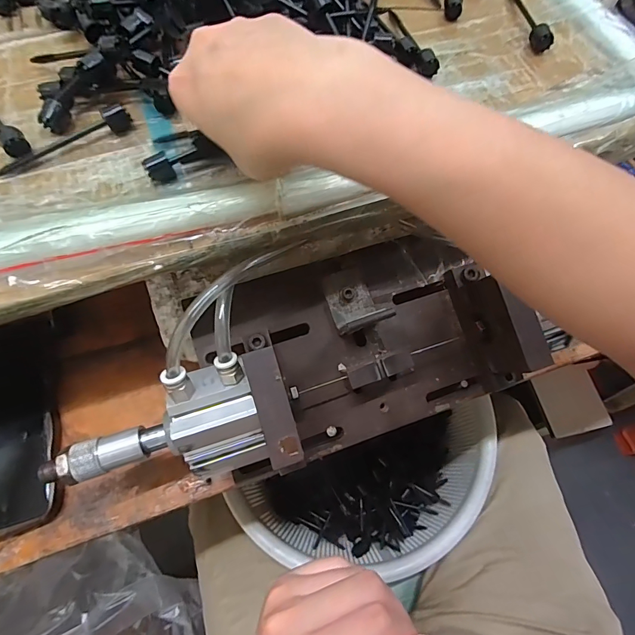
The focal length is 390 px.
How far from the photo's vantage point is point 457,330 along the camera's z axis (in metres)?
0.32

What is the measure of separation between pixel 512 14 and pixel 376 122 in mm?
314

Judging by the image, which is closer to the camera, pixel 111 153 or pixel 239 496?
pixel 111 153

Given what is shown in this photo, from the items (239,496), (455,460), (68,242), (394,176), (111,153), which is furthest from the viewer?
(455,460)

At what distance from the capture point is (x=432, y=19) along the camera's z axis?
330 mm

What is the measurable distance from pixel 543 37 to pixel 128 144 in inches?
12.97

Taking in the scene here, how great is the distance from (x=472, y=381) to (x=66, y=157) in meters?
0.34

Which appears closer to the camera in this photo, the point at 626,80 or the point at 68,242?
the point at 68,242

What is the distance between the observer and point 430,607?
1.323ft

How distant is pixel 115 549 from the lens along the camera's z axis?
0.53 metres

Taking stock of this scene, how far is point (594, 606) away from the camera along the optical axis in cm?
38.1

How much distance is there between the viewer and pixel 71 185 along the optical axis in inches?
10.01

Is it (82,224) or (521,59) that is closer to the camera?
(82,224)

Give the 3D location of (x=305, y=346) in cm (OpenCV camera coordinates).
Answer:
(-0.8, 2.3, 31.0)

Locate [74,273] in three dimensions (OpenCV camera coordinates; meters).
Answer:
(-0.135, -0.025, 0.225)

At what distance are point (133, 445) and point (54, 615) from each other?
35.1 cm

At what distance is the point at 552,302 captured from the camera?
0.17 m

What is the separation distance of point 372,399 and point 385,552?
0.28 metres

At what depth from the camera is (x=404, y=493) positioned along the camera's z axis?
1.658 ft

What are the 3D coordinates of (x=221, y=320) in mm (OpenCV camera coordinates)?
(-57, 2, 238)

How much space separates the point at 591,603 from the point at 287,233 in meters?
0.47

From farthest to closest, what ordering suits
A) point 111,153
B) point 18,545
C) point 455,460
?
point 455,460, point 18,545, point 111,153

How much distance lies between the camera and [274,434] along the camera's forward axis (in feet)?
0.76
